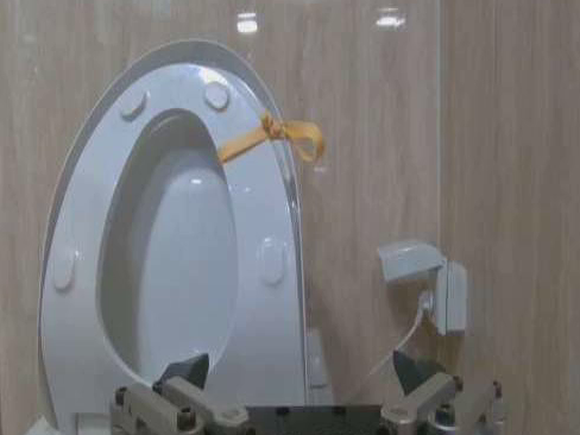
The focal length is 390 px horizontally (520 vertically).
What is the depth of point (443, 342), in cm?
76.3
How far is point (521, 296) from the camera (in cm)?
50.5
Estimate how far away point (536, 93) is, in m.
0.464
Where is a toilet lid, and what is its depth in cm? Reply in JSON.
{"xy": [171, 250], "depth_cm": 56.5}
